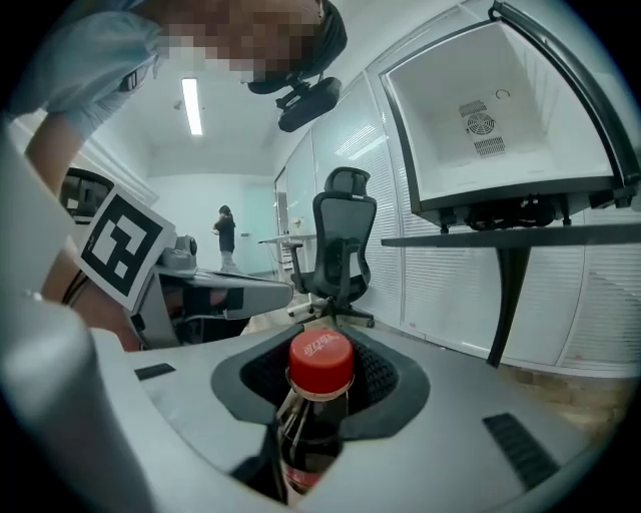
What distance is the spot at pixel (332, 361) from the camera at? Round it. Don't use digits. six centimetres
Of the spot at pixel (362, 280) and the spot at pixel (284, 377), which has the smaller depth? the spot at pixel (284, 377)
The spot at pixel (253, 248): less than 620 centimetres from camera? yep
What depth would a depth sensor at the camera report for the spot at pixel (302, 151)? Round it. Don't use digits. two hundred seven centimetres
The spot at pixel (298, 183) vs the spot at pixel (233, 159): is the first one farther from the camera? nope
